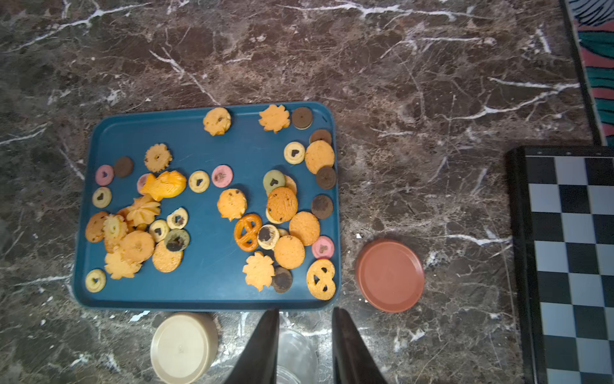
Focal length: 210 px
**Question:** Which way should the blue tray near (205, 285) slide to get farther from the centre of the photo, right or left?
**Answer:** left

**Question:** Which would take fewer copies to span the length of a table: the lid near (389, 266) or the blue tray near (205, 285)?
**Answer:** the blue tray

